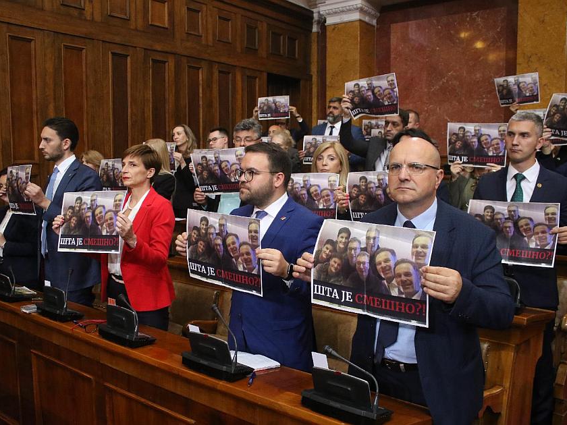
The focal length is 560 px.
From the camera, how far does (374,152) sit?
15.6ft

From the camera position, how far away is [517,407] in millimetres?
2672

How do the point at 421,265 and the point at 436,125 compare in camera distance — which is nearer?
the point at 421,265

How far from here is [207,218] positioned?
7.46ft

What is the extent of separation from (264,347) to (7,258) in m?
2.30

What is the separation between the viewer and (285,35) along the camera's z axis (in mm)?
8672

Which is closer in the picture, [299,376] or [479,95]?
[299,376]

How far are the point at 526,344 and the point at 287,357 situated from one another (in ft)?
3.97

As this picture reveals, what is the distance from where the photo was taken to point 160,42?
22.2 ft

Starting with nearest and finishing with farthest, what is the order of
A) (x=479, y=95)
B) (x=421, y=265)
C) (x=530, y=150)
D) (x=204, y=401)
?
1. (x=421, y=265)
2. (x=204, y=401)
3. (x=530, y=150)
4. (x=479, y=95)

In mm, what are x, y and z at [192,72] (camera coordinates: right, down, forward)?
(-1184, -1813, 7261)

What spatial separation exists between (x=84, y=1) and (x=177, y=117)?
174 centimetres

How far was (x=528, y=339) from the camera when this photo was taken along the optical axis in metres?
2.71

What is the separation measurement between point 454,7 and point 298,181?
609 centimetres

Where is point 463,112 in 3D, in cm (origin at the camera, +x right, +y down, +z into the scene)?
(265, -148, 829)

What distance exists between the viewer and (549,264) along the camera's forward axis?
2.69 m

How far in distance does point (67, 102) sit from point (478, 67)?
5634mm

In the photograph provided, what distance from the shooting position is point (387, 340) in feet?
6.15

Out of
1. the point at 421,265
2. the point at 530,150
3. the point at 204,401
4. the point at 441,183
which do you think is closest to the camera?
the point at 421,265

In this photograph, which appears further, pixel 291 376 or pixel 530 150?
pixel 530 150

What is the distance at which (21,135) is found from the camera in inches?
216

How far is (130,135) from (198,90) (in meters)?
1.31

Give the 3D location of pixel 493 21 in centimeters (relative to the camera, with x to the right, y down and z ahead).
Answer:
(296, -270, 794)
